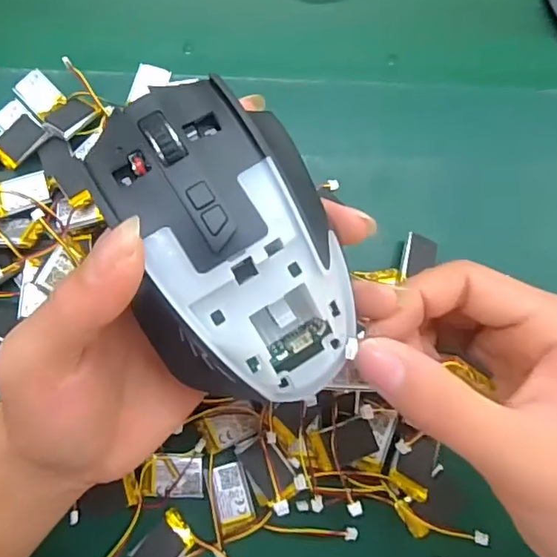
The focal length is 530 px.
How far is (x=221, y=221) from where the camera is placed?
157 millimetres

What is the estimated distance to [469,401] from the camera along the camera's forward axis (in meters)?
0.20

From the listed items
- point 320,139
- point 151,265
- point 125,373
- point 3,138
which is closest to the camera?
point 151,265

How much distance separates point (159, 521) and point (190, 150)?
0.674 ft

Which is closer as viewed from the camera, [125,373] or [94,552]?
[125,373]

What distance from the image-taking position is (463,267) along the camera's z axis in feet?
0.70

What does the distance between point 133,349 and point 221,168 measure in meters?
0.08

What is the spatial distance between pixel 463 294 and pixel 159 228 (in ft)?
0.39

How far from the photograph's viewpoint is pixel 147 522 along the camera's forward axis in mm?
284

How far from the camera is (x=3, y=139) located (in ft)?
0.92

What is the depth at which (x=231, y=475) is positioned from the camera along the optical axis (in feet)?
0.95

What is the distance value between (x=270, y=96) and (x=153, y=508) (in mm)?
239

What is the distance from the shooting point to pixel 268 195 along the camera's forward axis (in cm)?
16.5

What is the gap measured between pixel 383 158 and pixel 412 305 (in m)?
0.14

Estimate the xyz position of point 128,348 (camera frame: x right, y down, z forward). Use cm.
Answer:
(-5.7, 2.5, 19.9)

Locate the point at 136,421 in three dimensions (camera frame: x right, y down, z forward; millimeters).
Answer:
(-57, 55, 213)

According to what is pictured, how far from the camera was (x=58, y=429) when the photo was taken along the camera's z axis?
0.17m

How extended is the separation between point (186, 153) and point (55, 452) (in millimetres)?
111

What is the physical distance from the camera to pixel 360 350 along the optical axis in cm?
19.9

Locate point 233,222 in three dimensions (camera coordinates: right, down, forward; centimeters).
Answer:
(-1.4, -1.8, 15.9)

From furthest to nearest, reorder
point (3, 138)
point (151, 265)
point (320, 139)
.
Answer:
point (320, 139) → point (3, 138) → point (151, 265)

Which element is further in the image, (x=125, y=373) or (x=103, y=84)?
(x=103, y=84)

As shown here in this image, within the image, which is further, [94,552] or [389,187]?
[389,187]
